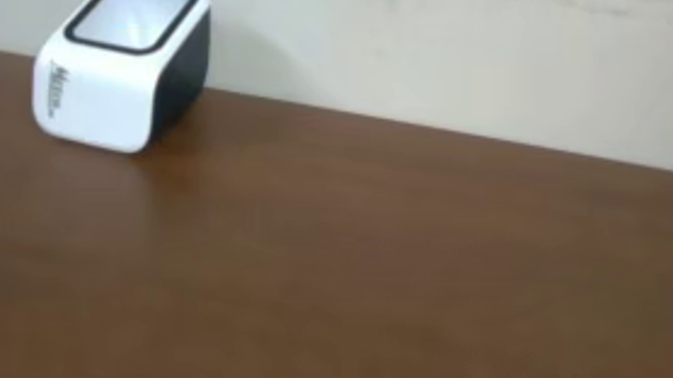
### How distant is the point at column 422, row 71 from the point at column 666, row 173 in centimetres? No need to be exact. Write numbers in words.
Twenty-one centimetres

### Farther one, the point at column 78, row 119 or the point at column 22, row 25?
The point at column 22, row 25

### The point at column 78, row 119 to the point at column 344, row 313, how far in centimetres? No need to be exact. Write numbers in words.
Twenty-five centimetres

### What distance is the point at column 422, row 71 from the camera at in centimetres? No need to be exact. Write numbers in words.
Sixty-two centimetres

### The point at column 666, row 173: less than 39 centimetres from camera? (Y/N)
N

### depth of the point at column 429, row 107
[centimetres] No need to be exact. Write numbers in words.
Sixty-three centimetres

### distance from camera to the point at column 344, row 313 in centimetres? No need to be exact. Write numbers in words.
Forty-one centimetres

